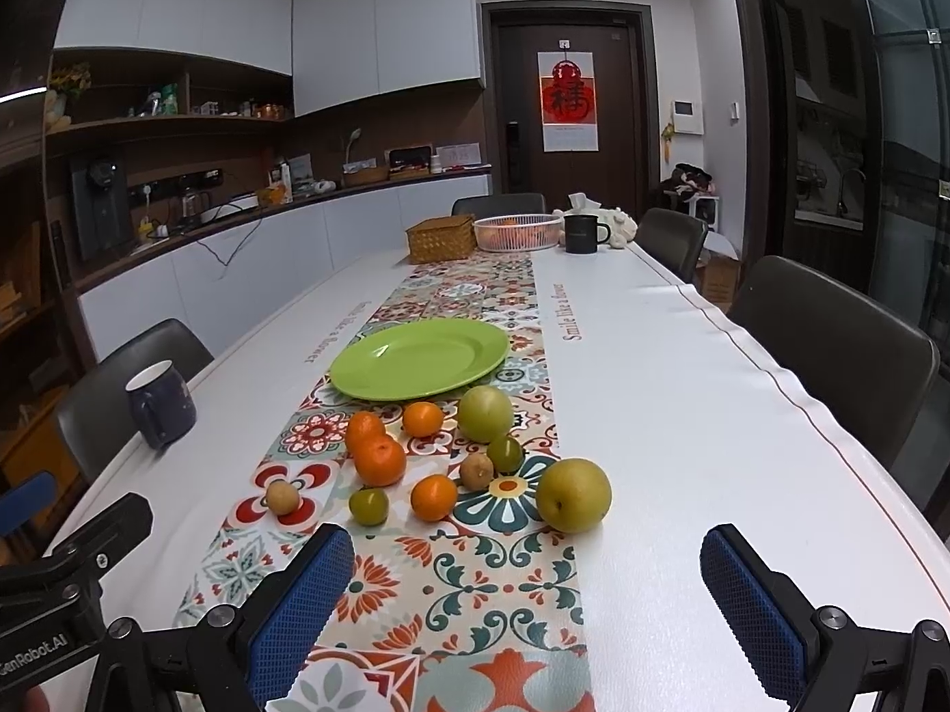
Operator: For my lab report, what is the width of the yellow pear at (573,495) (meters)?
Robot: Maybe 0.05 m.
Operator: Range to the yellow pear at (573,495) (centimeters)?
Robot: Maybe 25 cm.
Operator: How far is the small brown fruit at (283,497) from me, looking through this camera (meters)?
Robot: 0.28 m from the camera.
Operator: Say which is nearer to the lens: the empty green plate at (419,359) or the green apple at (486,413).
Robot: That would be the green apple.
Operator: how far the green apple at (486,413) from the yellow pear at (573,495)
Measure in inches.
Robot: Somewhere around 5 in.
